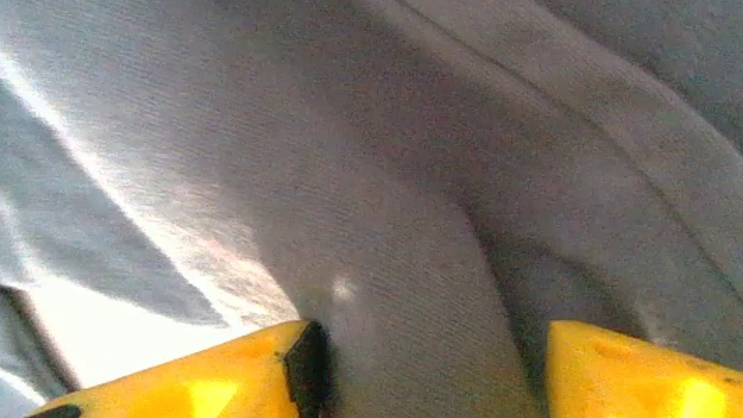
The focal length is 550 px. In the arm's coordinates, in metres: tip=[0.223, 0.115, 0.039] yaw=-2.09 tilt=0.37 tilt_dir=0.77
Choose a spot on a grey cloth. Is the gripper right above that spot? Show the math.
Grey cloth: pixel (287, 81)
Where the gripper would land: (432, 348)
Offset right in the image ≈ -0.034 m
Offset up in the image ≈ 0.041 m
Image right, in the arm's axes = (cos(yaw), sin(yaw)) = (cos(-2.09), sin(-2.09)) = (-0.496, -0.868)
Image up, in the arm's axes = (-sin(yaw), cos(yaw)) = (0.868, -0.496)
Move = offset right × image right + offset up × image up = -0.034 × (-0.496, -0.868) + 0.041 × (0.868, -0.496) = (0.052, 0.009) m
New position = tip + move = (0.223, 0.115) + (0.052, 0.009) = (0.275, 0.124) m
Distance to move = √(0.052² + 0.009²) = 0.053 m
Lined up (within 0.02 m)? 0.053 ≥ 0.02, so no
